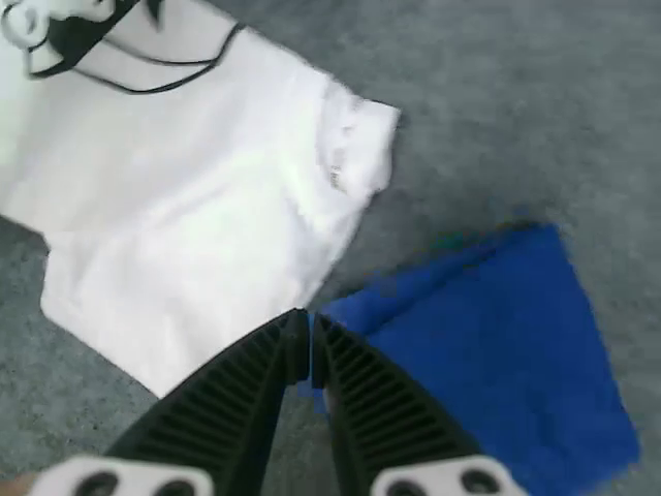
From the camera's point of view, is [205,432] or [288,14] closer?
[205,432]

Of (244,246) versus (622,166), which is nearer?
(244,246)

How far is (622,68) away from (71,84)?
0.349 meters

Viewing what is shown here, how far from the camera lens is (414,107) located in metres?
0.296

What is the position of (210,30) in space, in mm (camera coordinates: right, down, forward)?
(-75, -126, 270)

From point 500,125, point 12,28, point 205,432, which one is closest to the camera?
point 205,432

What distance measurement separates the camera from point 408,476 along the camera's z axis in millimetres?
73

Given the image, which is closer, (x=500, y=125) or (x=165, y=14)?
(x=165, y=14)

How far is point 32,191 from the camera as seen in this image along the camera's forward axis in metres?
0.254

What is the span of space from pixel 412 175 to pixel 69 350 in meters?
0.226

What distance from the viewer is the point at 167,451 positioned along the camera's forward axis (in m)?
0.080

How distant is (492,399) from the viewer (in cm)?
24.8

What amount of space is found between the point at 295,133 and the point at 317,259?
0.255 feet

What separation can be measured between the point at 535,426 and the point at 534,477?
0.089ft

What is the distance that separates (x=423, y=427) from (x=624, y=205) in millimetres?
305

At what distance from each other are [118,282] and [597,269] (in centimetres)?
31.0

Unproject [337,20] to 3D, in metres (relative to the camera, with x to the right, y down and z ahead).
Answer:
(-0.002, -0.139, 0.285)

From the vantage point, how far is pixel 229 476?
0.253 ft

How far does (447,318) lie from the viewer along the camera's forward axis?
0.803ft

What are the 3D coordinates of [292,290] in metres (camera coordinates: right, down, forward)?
(-0.029, 0.026, 0.285)

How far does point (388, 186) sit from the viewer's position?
0.967 ft

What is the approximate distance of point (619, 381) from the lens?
33.3 cm

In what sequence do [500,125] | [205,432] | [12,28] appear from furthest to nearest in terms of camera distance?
[500,125] → [12,28] → [205,432]
